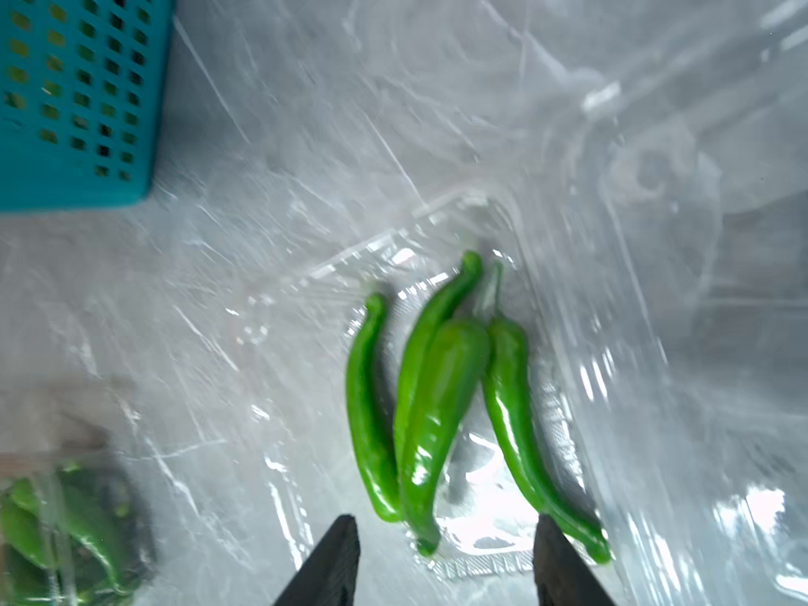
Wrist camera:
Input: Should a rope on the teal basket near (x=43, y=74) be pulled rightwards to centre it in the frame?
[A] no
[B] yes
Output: B
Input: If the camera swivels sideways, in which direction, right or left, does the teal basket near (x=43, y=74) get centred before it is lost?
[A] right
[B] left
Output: B
